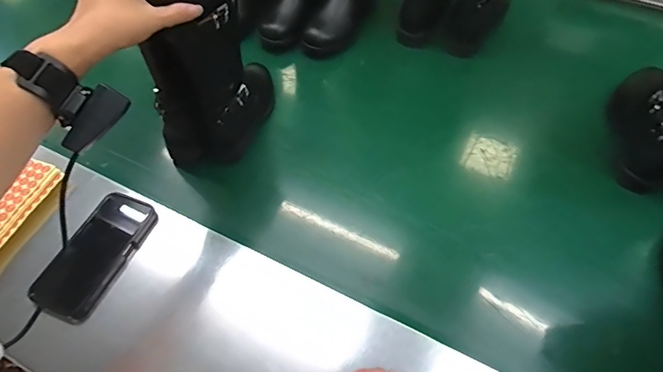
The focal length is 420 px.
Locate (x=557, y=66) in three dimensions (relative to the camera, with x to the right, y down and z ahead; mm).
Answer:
(554, -294, 1027)

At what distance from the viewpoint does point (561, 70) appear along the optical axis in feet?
3.360

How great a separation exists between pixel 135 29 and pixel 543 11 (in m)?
0.941

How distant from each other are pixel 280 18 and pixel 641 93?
0.624 meters

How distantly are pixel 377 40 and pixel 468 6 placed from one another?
0.175 m

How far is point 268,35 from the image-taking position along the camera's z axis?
78.3 cm

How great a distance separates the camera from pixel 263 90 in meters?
0.691

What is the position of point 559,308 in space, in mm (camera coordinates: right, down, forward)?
(418, 224, 768)

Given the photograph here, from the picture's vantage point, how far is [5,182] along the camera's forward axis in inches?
14.08

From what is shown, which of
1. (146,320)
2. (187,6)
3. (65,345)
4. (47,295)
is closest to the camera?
(187,6)

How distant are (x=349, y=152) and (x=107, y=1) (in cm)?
62.2

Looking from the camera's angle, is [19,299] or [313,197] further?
[313,197]

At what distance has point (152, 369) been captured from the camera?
678 mm

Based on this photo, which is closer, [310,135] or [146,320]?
[146,320]

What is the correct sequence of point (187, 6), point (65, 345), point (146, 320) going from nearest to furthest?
point (187, 6) < point (65, 345) < point (146, 320)

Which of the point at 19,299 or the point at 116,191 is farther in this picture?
the point at 116,191

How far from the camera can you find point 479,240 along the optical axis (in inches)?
37.84

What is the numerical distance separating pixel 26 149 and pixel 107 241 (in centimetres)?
21.5

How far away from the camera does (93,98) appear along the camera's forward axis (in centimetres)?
39.2

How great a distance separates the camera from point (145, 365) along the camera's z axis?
67.4 centimetres

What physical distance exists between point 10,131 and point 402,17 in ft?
2.129

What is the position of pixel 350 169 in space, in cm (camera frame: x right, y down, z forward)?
(4.3, -3.9, 97.7)

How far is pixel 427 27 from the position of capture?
792mm
